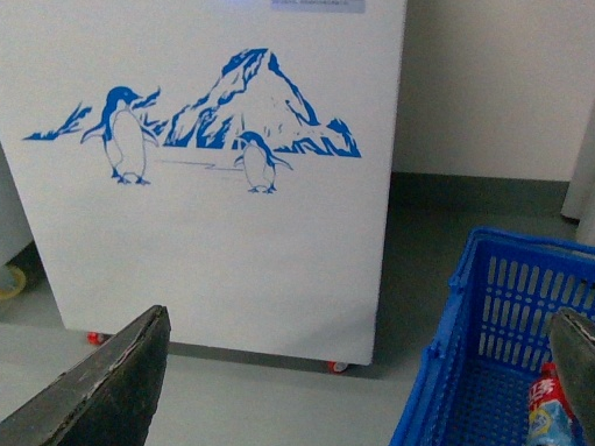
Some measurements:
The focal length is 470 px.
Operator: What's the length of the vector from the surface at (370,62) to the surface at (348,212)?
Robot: That's roughly 19.3 cm.
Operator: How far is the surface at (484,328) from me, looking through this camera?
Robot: About 73.5 cm.
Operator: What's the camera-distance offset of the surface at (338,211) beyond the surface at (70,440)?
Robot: Close to 53.7 cm.
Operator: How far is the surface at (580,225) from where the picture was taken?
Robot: About 107.5 cm.
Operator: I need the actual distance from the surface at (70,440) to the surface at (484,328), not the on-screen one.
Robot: That's roughly 75.9 cm.
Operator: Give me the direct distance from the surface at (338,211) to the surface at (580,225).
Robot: Close to 78.2 cm.
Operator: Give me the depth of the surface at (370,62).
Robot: Its depth is about 49.9 cm.
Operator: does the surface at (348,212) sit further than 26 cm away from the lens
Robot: yes
